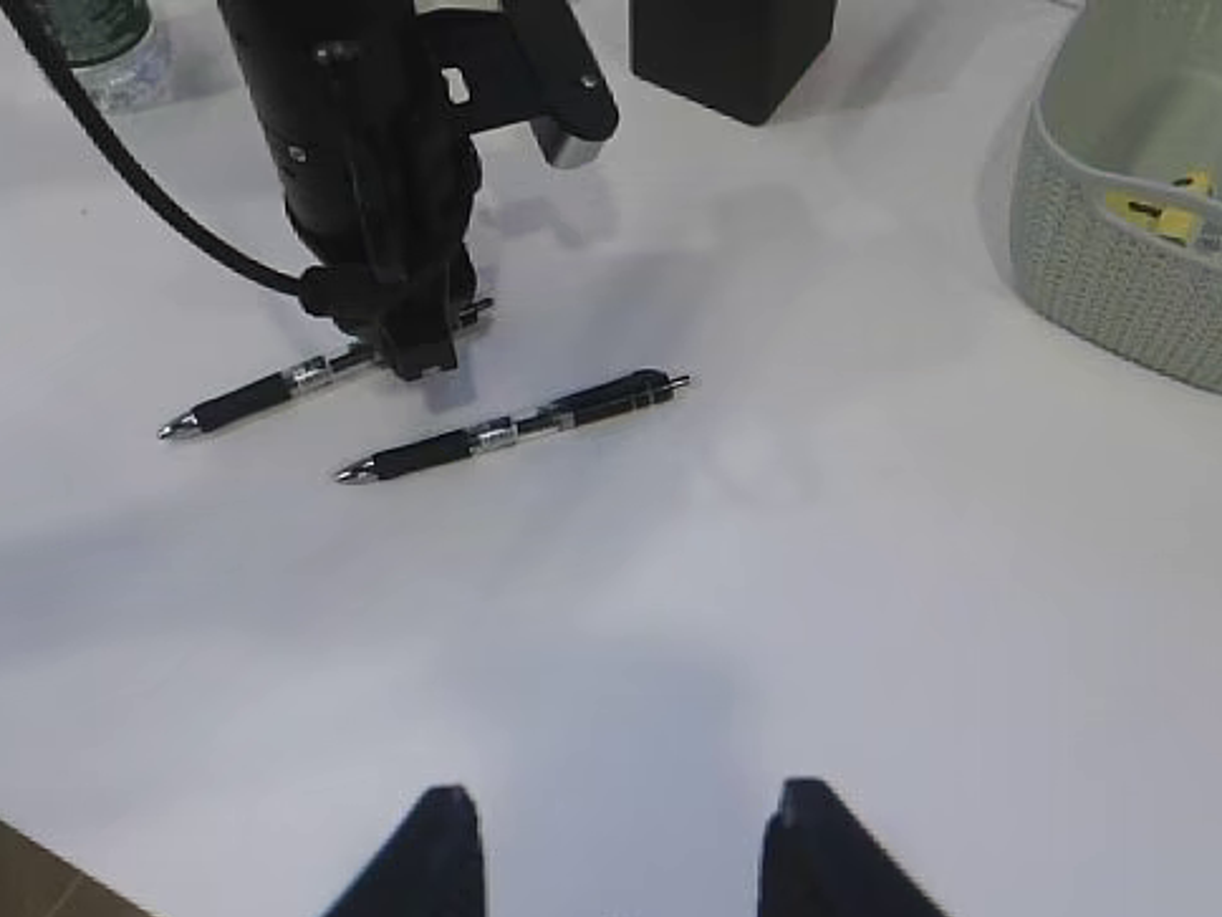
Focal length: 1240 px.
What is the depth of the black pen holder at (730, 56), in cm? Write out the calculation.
Real size ~ 8.5 cm
Edge pixels: (632, 63), (811, 63)
Size in pixels = 811 - 632 = 179 px
Distance from the camera = focal length * real size / size in pixels = 1240 * 8.5 / 179 = 58.9 cm
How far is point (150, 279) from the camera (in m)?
0.549
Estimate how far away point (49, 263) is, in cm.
55.5
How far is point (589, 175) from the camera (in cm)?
57.4
